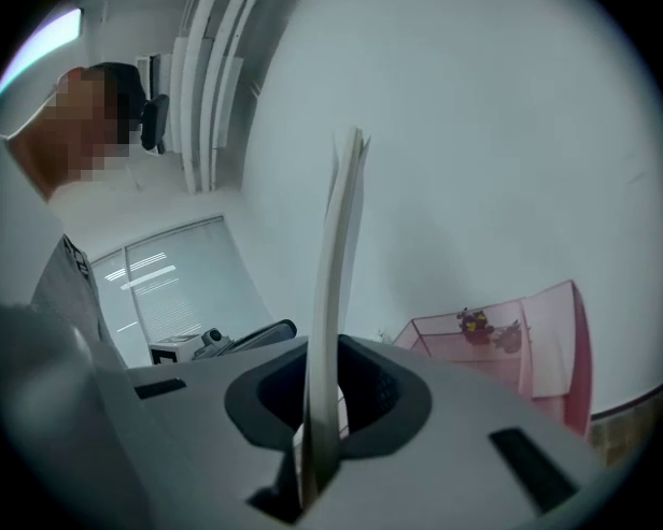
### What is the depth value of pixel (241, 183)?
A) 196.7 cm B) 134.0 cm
B) 134.0 cm

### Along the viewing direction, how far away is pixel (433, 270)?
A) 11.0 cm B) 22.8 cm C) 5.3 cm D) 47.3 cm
D) 47.3 cm

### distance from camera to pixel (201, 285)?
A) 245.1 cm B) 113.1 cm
B) 113.1 cm

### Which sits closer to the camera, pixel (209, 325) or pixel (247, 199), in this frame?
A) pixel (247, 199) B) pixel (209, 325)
B) pixel (209, 325)

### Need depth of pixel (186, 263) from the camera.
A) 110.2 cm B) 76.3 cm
A) 110.2 cm

